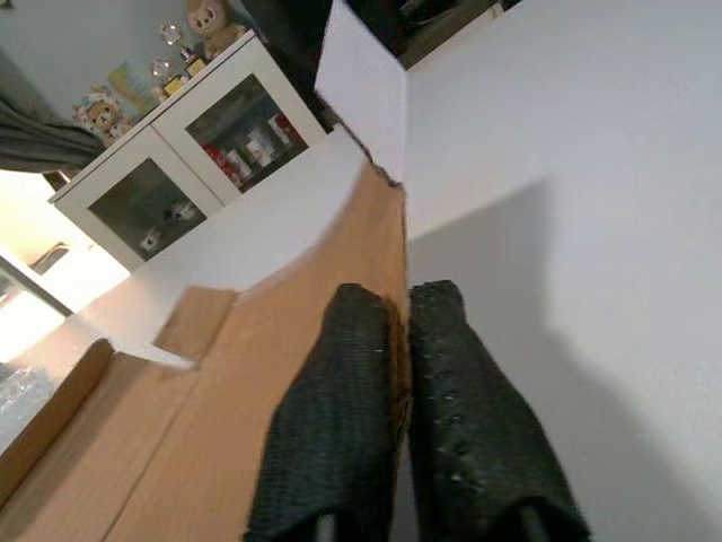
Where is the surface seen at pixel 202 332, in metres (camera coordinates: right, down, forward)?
(-0.091, 0.038, 0.260)

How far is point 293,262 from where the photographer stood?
0.287m

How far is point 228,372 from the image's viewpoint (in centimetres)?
22.2

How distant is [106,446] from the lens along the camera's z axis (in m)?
0.221

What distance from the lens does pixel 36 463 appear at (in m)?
0.236

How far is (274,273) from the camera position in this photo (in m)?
0.293

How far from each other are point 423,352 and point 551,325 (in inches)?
3.00

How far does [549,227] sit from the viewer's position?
164mm

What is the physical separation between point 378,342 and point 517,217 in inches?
5.02

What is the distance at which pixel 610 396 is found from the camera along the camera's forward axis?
0.344 ft

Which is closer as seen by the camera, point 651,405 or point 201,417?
point 651,405

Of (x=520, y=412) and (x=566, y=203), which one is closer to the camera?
(x=520, y=412)

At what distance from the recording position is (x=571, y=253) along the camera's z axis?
0.487 ft

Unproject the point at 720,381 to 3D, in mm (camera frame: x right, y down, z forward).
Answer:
(74, 24, 94)

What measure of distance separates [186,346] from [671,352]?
23.2 centimetres

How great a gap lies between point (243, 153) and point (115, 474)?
1298 millimetres

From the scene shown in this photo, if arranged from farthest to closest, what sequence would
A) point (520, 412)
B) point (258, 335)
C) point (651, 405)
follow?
point (258, 335) > point (651, 405) > point (520, 412)

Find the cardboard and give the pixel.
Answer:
[227, 453]
